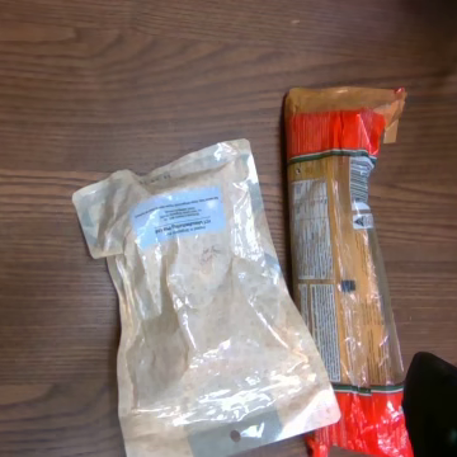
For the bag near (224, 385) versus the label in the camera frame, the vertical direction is down.
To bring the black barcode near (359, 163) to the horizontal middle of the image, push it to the left.
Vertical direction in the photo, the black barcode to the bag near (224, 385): down.
